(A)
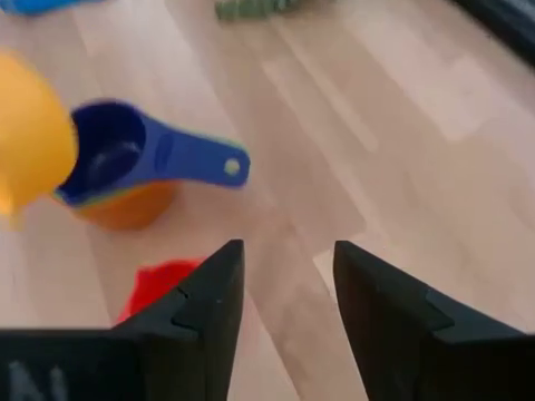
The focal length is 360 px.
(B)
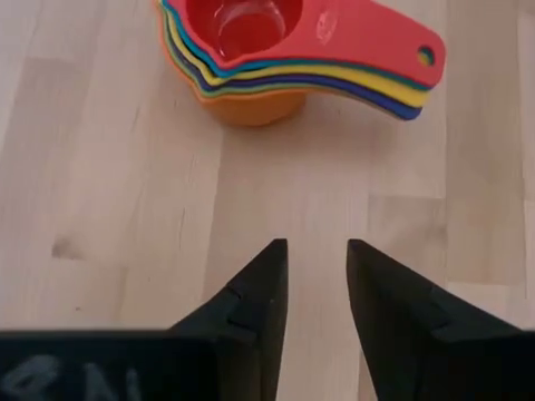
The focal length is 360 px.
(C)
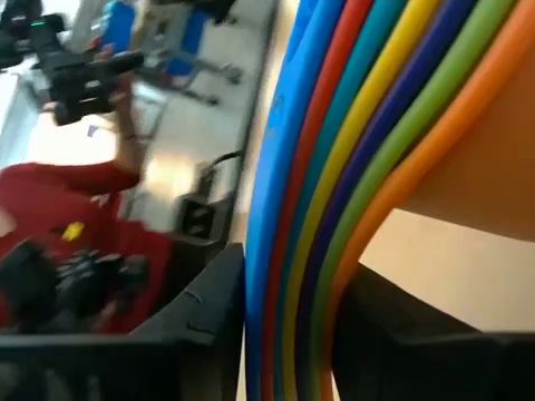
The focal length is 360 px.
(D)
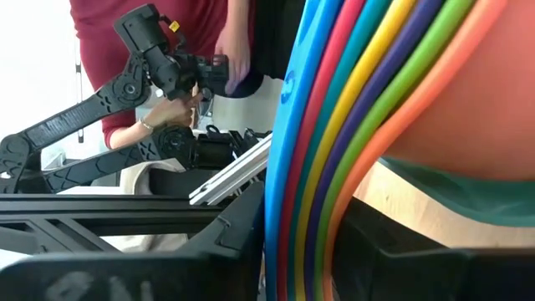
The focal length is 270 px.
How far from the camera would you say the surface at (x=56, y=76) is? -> 268.5 centimetres
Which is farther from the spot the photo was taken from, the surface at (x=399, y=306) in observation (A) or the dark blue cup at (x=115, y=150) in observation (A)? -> the dark blue cup at (x=115, y=150) in observation (A)
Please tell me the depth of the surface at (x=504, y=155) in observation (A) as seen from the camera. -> 27.1 centimetres
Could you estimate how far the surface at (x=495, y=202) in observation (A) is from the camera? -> 25.6 centimetres
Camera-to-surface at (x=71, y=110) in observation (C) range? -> 51.6 centimetres
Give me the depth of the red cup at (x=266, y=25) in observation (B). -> 19.1 centimetres
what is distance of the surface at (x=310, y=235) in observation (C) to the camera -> 7.0 centimetres
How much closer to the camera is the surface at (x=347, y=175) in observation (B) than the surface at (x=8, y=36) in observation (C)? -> 28.5 centimetres
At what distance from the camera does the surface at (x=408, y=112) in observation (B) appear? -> 18.1 centimetres
